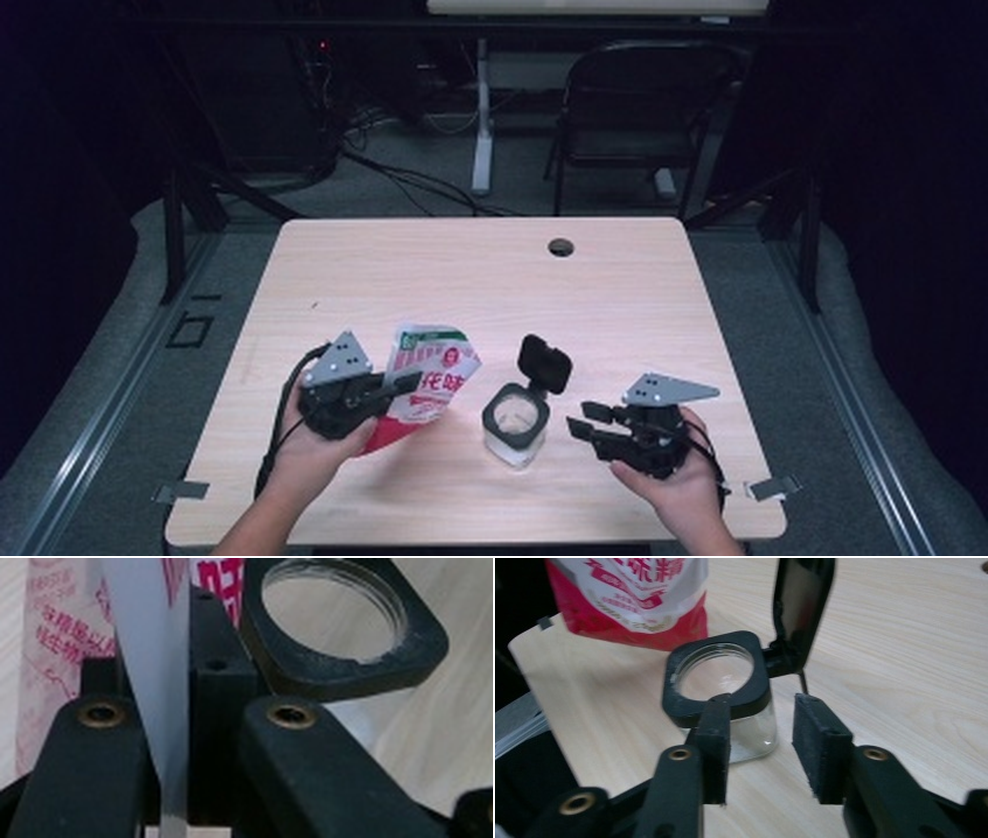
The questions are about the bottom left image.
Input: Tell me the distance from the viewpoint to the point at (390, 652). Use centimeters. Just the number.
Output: 22.4
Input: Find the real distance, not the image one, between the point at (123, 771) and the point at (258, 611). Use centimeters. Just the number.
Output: 16.1
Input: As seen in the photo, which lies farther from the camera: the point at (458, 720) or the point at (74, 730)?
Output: point at (458, 720)
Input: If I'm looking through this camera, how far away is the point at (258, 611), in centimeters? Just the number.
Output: 22.0
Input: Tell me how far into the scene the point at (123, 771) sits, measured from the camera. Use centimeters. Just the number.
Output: 6.6
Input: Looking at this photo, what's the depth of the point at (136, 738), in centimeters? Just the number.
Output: 7.2
